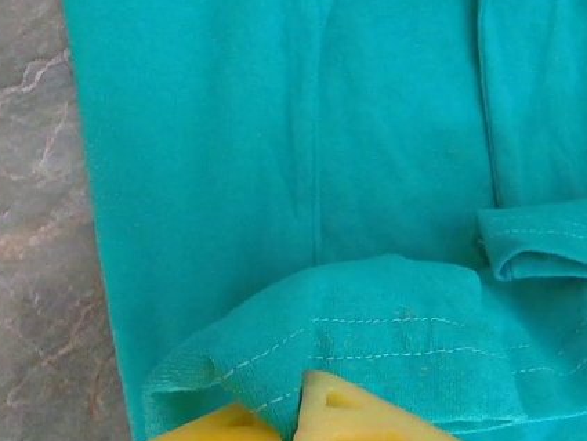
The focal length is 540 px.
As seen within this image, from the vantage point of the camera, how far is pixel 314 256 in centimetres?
17.8

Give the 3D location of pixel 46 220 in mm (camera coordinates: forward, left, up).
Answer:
(161, 74, 0)

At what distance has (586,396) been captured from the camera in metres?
0.164

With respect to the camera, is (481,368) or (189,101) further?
(189,101)

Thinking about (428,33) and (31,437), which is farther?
(428,33)

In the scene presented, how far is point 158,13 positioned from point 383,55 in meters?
0.079

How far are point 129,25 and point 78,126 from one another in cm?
3.5

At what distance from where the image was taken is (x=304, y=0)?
0.578 ft

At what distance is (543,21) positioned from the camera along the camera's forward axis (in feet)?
0.688

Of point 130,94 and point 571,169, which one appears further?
point 571,169

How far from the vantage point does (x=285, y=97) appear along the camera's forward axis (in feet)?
0.577

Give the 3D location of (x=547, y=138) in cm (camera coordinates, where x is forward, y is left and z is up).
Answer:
(21.1, -9.8, 3.2)

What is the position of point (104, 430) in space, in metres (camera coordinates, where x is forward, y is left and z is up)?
(0.168, 0.059, -0.065)

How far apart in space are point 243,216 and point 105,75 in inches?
2.37

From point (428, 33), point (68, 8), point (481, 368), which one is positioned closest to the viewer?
point (481, 368)

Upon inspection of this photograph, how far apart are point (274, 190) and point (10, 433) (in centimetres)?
10.7

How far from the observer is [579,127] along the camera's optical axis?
21.4cm

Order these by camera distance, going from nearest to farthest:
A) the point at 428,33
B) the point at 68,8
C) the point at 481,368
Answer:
1. the point at 481,368
2. the point at 68,8
3. the point at 428,33

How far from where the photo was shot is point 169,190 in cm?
16.6

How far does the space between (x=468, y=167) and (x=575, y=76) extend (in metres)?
0.061

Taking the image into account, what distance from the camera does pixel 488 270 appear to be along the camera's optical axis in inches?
7.54

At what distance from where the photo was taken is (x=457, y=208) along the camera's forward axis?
0.654 ft

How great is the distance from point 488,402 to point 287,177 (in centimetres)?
8.9
